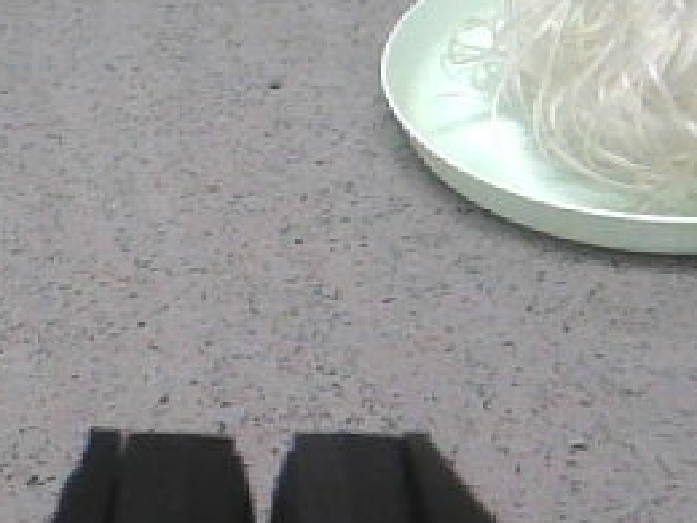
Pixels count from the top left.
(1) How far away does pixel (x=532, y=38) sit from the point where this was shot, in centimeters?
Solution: ~42.3cm.
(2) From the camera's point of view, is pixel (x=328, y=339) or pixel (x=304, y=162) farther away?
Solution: Pixel (x=304, y=162).
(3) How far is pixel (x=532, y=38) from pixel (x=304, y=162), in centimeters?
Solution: ~8.5cm.
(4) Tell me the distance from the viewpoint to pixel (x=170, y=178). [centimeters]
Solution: ~44.1cm.
